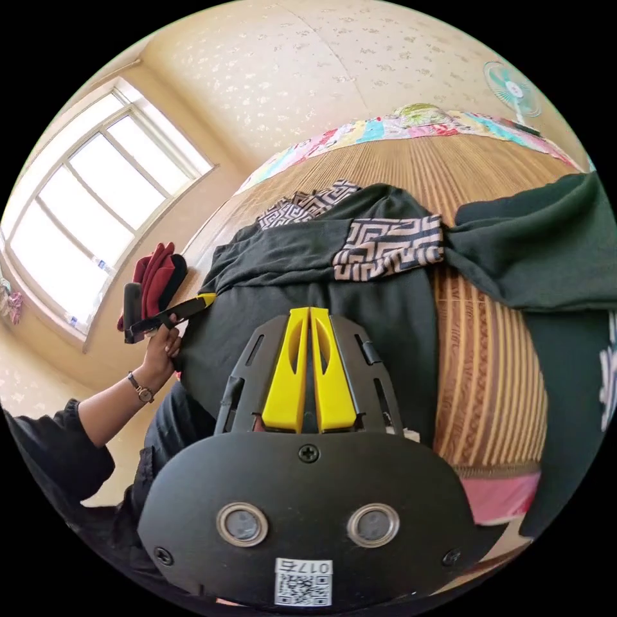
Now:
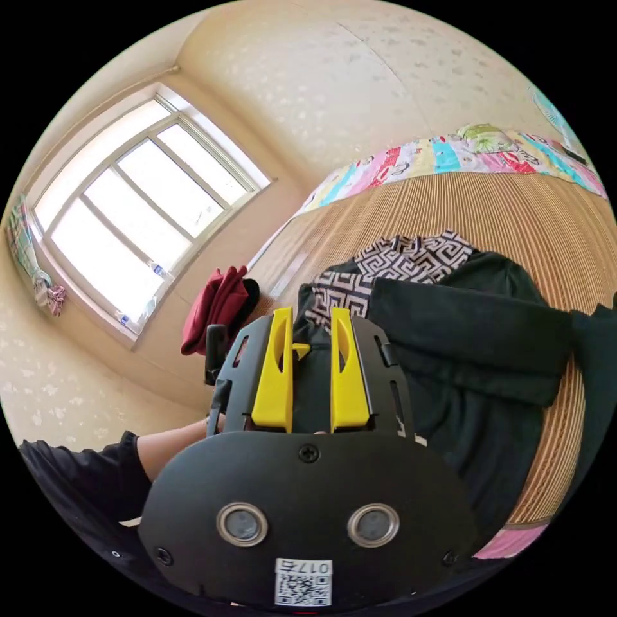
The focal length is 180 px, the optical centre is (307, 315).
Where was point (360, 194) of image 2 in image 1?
[286, 169]
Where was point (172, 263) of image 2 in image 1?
[115, 258]
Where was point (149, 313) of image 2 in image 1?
[95, 311]
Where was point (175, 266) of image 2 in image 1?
[117, 260]
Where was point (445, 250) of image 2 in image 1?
[330, 193]
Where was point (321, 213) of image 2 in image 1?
[251, 191]
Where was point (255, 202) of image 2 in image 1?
[195, 188]
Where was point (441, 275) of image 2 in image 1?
[321, 212]
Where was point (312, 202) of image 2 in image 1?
[248, 183]
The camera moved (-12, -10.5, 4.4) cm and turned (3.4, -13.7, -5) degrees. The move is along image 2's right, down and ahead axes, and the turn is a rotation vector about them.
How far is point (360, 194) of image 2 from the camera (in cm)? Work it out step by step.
In image 1: (286, 169)
Lens distortion: too large to triangulate
Depth ≈ 73.7 cm
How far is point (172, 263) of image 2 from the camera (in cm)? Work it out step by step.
In image 1: (115, 258)
Lens distortion: too large to triangulate
Depth ≈ 135.5 cm
